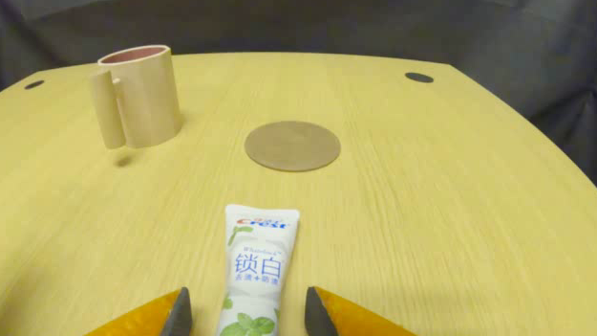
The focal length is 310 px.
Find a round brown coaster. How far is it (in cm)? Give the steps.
Pixel: (292, 145)
Edges: (245, 143), (340, 149)
Size in the image = √((340 - 245)² + (149 - 143)²) = 95 px
Physical size ≈ 9.2 cm
Distance from the camera = focal length · physical size / size in the image = 310 · 9.2 / 95 = 30.0 cm
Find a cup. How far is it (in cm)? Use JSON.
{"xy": [141, 95], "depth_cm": 26.8}
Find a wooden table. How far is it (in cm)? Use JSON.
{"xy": [451, 210], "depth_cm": 20.2}
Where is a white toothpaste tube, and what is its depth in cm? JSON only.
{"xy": [251, 306], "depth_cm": 13.4}
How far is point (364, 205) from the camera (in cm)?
21.6
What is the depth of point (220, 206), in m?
0.22
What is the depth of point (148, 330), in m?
0.10
